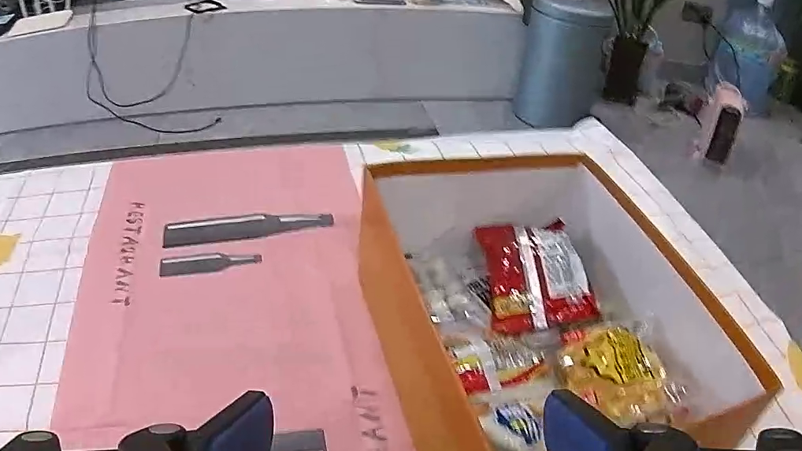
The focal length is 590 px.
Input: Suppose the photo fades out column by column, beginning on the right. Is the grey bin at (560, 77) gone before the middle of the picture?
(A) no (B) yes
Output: B
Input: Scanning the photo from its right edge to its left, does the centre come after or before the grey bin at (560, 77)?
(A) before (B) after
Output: B
